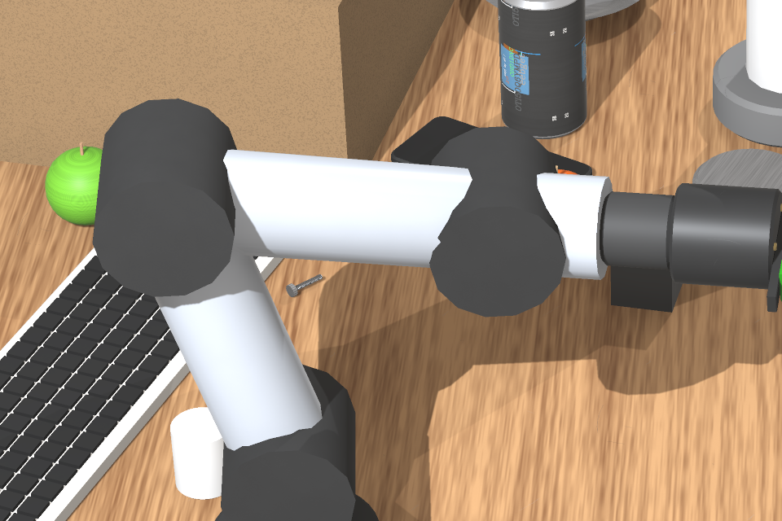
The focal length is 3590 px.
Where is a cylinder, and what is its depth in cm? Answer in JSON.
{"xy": [197, 454], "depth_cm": 238.7}
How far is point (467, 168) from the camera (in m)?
2.249
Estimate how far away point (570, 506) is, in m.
2.384
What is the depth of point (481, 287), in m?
2.240
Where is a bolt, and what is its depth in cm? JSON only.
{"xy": [294, 288], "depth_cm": 259.3}
